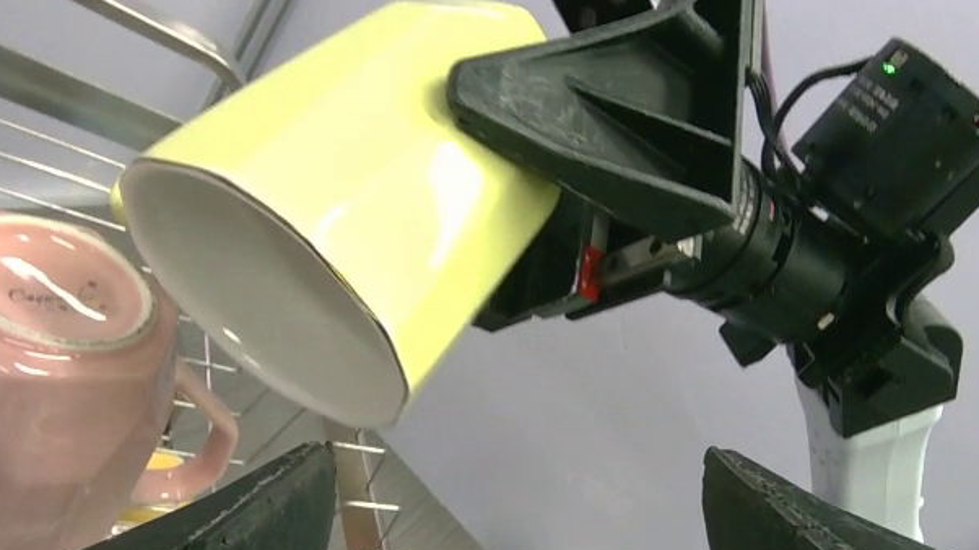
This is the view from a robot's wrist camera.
1. To back off from the pink cup @ x=13, y=371, should the gripper head right or left in the camera's view?
right
2. In normalised coordinates running from -1 at the right edge to +1 at the left edge, is the pink cup @ x=13, y=371's horizontal coordinate positive or negative?
positive
